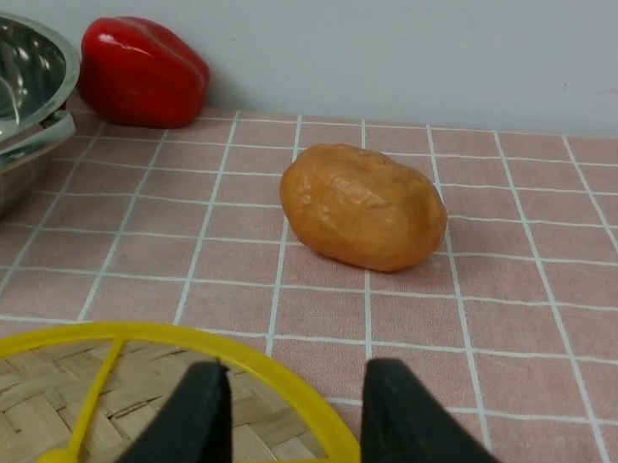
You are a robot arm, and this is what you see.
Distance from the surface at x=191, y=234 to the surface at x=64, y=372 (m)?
approx. 0.125 m
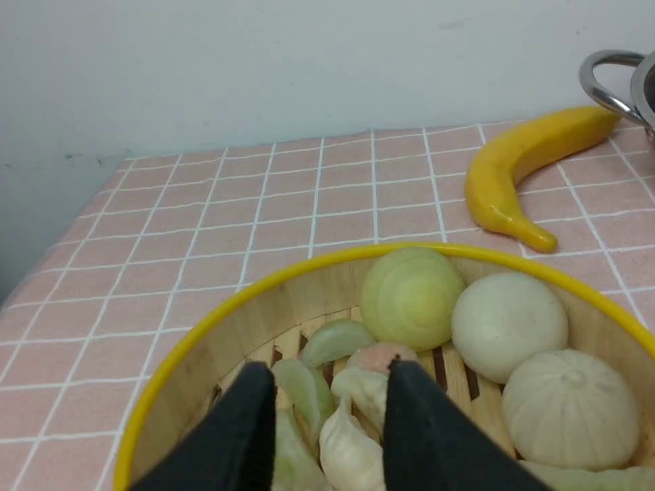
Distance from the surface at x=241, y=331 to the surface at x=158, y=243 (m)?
approx. 0.175 m
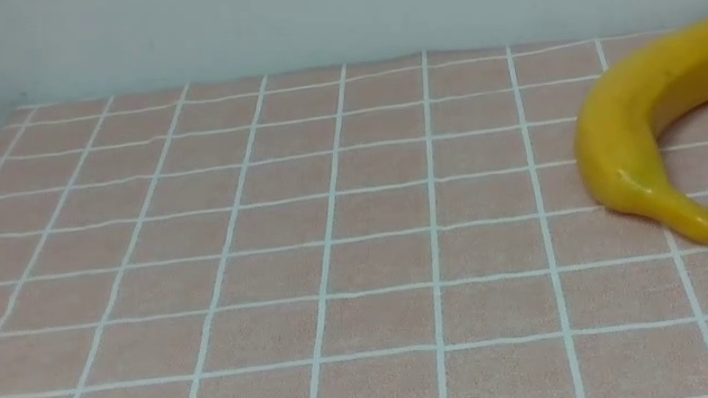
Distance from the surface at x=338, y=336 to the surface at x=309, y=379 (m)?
approx. 0.026 m
